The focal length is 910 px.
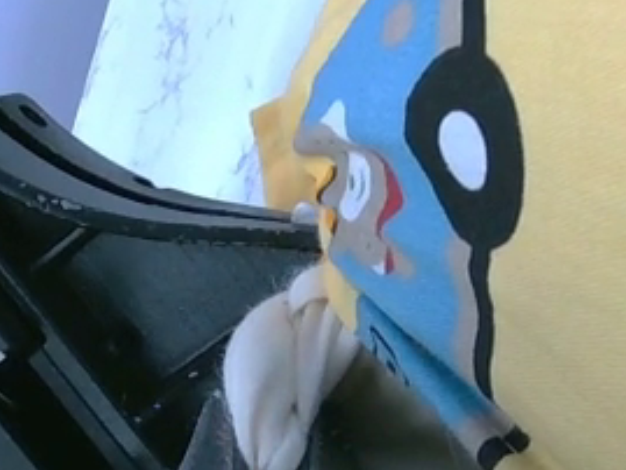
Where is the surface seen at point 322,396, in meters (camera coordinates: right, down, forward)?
(0.001, 0.021, 0.119)

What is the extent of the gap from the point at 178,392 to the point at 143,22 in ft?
1.345

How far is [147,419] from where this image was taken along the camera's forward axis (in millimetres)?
188

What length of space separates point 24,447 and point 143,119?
37.3 centimetres

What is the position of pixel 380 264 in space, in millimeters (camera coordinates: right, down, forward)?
(9, 4, 117)

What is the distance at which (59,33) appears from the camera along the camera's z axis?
66.0 centimetres

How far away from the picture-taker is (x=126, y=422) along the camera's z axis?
0.604 ft

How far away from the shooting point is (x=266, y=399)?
4.59 inches

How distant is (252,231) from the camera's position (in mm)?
187

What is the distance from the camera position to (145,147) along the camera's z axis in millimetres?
522

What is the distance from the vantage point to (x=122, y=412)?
0.184m

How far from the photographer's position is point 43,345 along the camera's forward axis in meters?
0.184

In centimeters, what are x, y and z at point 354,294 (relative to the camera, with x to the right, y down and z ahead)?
(0.5, 0.8, 12.0)

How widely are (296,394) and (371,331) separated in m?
0.013

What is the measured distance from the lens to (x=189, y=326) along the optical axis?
18.9cm
